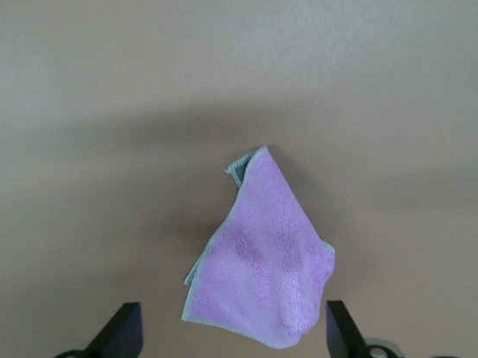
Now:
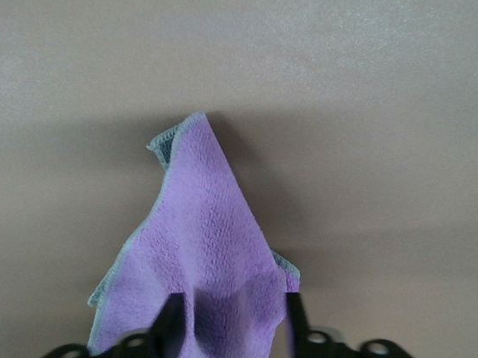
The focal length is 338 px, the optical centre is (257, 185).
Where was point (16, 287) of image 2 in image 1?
[133, 273]
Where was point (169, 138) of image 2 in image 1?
[242, 164]
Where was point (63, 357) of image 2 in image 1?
on the gripper
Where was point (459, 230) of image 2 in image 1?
[445, 211]
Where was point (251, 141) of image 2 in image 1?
[300, 160]
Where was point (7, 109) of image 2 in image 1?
[130, 150]
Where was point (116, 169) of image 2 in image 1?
[206, 186]
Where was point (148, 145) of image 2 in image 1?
[226, 170]
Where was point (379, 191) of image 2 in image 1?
[389, 188]
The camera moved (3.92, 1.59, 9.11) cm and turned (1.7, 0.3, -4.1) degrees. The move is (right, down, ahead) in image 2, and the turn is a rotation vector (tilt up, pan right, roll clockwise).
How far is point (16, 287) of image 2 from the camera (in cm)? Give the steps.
Same point in image 1: (133, 273)
Lens distortion: small
Corrected for the turn = (133, 273) rotated by (-1.7, -0.3, 4.1) degrees = (124, 275)
Parallax in x = 124 - 16 = 108 px
Pixels from centre = 124 - 257 = -133 px
Depth = (focal length × move right - pixels from centre × move ahead) / parallax = (338 × 3.92 - (-133) × 9.11) / 108 = (1324.96 - (-1211.63)) / 108 = 2536.59 / 108 = 23.5 cm
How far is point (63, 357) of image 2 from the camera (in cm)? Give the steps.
Same point in image 1: it moves with the camera, so can't triangulate
Depth by eye ≈ 10.4 cm
